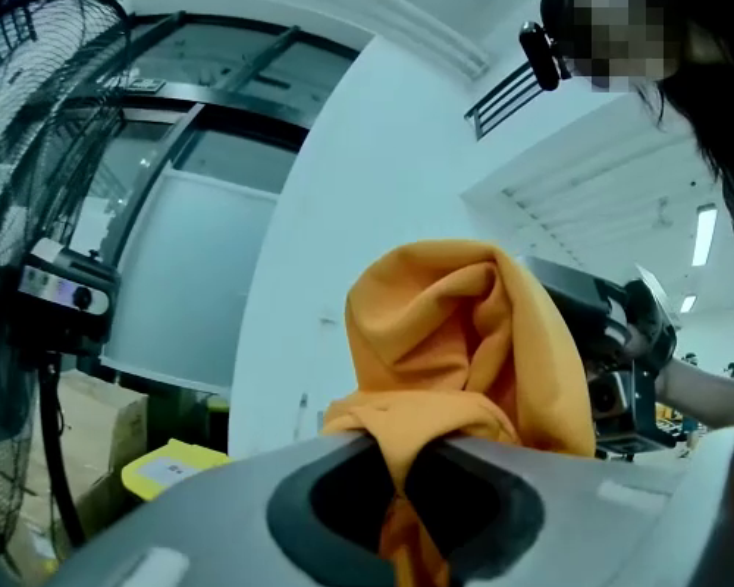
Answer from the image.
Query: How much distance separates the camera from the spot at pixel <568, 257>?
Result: around 2.17 m
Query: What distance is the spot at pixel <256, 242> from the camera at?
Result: around 1.30 m
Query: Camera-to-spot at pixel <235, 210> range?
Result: around 1.28 m
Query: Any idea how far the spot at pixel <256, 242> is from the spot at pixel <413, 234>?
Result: around 0.95 m
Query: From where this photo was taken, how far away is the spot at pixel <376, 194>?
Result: around 1.26 m
